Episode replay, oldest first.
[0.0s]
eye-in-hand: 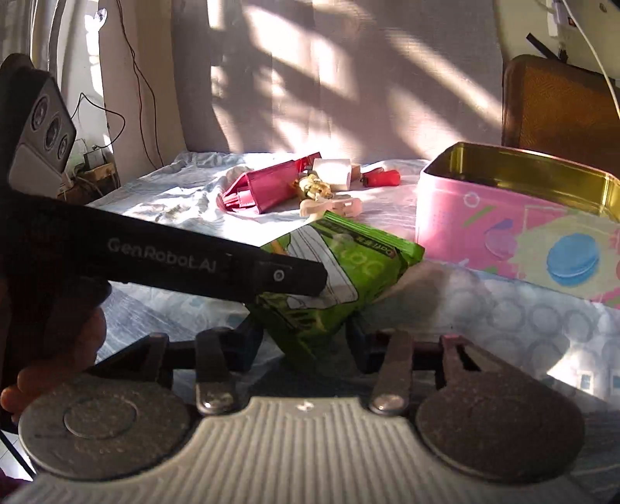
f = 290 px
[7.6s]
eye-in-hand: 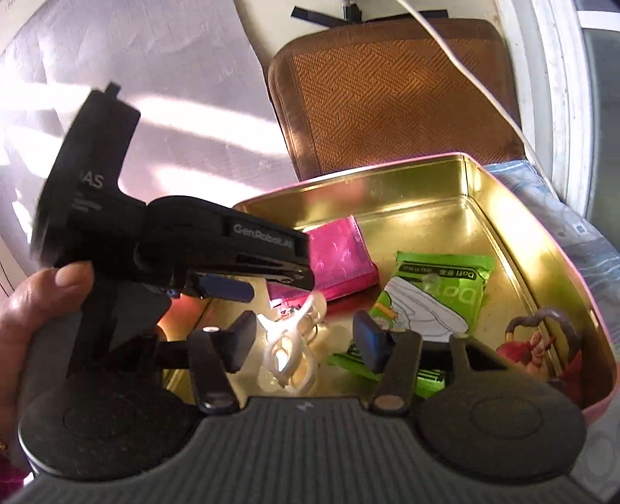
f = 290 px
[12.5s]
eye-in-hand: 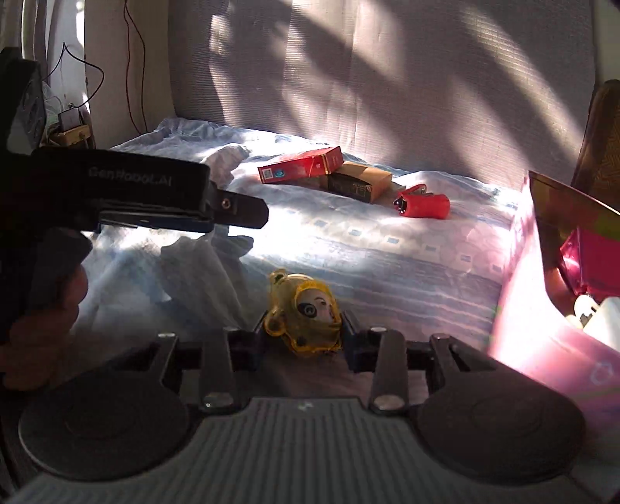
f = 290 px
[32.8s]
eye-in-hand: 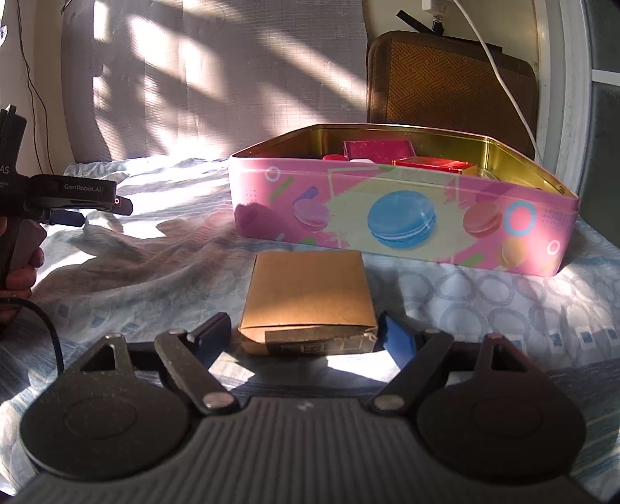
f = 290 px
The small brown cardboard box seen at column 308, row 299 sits 134 mm from the camera.
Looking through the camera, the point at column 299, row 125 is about 501 mm away.
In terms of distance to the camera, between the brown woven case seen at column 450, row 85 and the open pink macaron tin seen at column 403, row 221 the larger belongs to the brown woven case.
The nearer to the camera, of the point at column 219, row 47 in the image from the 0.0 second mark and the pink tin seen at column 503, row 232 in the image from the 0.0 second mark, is the pink tin seen at column 503, row 232 in the image from the 0.0 second mark.
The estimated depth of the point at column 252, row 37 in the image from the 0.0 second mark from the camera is 495 mm.
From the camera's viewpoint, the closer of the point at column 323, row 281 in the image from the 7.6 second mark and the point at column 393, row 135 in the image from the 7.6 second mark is the point at column 323, row 281 in the image from the 7.6 second mark.
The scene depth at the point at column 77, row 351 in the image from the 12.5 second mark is 129 mm.
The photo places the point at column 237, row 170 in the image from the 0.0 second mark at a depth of 530 mm.
